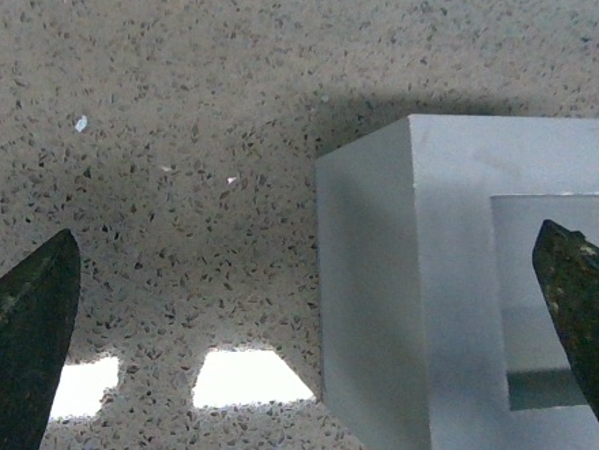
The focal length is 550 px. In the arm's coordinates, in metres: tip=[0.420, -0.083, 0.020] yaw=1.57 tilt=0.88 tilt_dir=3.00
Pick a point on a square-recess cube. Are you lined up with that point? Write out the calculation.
Square-recess cube: at (447, 370)
Spot straight below the gripper: (227, 289)
Offset right in the picture ≈ 0.039 m
Offset up in the picture ≈ -0.023 m
Picture right, in the arm's axes = (cos(yaw), sin(yaw)) = (cos(1.57), sin(1.57)) = (0.001, 1.000)
Picture up, in the arm's axes = (-sin(yaw), cos(yaw)) = (-1.000, 0.001)
Move = offset right * picture right + offset up * picture up = 0.039 * (0.001, 1.000) + (-0.023) * (-1.000, 0.001) = (0.023, 0.039) m
Target = tip + move = (0.420, -0.083) + (0.023, 0.039) = (0.443, -0.044) m
Distance to move = sqrt(0.023^2 + 0.039^2) = 0.045 m
Lined up (within 0.02 m)? 0.045 >= 0.02, so no
